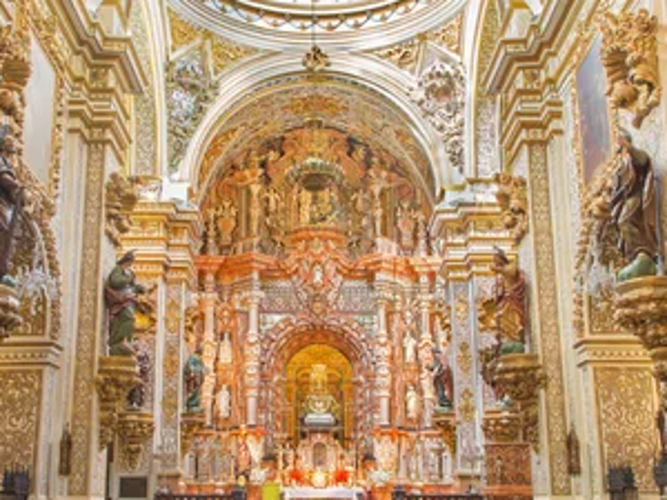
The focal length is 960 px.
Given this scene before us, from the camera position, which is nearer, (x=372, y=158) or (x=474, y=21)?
(x=474, y=21)

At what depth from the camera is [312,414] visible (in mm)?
28682

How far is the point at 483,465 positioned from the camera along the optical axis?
19945 mm

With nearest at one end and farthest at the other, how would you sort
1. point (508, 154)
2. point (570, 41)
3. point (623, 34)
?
point (623, 34), point (570, 41), point (508, 154)

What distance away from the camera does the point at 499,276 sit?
14046 millimetres

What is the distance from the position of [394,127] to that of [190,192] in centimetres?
608

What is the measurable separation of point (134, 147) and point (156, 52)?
2.41m

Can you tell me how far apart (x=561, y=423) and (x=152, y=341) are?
447 inches

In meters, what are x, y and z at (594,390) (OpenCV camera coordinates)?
(3.11, 1.67, 11.50)

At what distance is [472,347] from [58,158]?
1185 cm

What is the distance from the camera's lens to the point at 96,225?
13.2m

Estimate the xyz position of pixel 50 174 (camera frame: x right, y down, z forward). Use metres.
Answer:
(-3.45, -0.92, 11.73)

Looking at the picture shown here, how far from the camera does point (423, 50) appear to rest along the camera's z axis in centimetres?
2414

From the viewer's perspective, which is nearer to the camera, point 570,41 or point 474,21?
point 570,41

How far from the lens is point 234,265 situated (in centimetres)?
2941

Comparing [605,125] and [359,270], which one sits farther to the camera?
[359,270]

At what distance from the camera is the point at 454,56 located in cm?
2366

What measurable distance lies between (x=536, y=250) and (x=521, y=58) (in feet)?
9.03

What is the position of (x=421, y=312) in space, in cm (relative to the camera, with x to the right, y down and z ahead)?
(264, 187, 2905)

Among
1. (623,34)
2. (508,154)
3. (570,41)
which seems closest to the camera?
(623,34)

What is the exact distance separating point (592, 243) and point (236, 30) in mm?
14985

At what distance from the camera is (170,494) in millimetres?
21220

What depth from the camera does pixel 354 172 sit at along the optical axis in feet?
99.3
